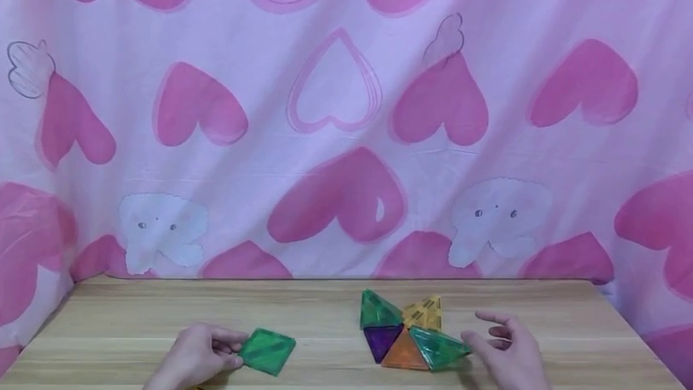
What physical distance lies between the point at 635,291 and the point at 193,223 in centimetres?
80.8

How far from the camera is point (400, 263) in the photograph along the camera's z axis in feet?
2.50

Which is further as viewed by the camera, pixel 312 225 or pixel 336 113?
pixel 312 225

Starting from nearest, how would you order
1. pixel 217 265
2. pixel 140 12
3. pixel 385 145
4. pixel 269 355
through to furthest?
pixel 140 12 < pixel 269 355 < pixel 385 145 < pixel 217 265

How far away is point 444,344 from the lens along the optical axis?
603 mm

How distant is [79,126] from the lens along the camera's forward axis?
23.01 inches

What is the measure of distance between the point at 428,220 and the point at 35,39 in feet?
2.11

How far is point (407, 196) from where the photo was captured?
2.300 feet

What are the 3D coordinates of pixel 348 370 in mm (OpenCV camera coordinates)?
(2, 293, 578)

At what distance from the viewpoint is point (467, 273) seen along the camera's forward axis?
779 mm

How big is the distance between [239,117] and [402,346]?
46.1 cm

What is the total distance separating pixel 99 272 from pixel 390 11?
28.39 inches

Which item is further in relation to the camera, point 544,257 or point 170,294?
point 544,257

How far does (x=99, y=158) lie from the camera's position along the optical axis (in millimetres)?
612

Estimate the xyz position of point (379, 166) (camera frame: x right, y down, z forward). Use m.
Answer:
(0.054, -0.051, 0.672)

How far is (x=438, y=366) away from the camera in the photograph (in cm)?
58.7

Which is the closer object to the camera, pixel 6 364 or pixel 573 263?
pixel 6 364

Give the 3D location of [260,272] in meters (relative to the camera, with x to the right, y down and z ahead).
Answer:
(-0.166, 0.168, 0.747)

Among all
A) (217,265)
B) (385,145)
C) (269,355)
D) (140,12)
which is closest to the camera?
(140,12)

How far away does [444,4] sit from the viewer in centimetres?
57.0

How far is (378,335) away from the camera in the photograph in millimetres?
622

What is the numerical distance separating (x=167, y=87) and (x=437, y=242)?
540 mm

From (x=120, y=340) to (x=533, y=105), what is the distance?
0.77m
